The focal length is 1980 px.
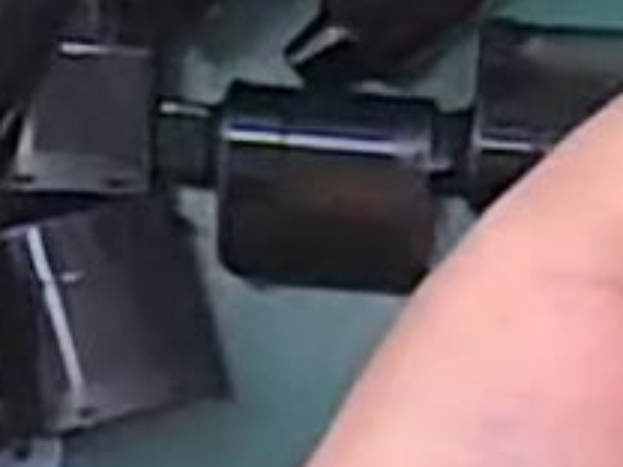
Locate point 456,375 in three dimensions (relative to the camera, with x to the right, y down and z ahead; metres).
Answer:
(0.022, 0.022, 0.303)

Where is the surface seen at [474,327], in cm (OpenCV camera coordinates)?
(2.5, 1.5, 30.5)

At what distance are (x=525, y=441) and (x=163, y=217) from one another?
0.435ft

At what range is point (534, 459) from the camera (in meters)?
0.302

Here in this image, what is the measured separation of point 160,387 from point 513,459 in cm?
12.5

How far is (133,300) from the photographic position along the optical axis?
1.346 ft

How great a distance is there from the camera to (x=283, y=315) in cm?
41.3

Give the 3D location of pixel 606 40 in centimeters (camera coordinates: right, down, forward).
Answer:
(6.0, -3.9, 40.2)

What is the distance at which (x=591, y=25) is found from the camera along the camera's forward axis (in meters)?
0.403

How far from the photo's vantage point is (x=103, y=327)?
40.9 cm

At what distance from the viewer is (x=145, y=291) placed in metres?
0.411

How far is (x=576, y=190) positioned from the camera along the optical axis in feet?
1.037

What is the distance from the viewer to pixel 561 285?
1.009 ft

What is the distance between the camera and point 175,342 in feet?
1.349
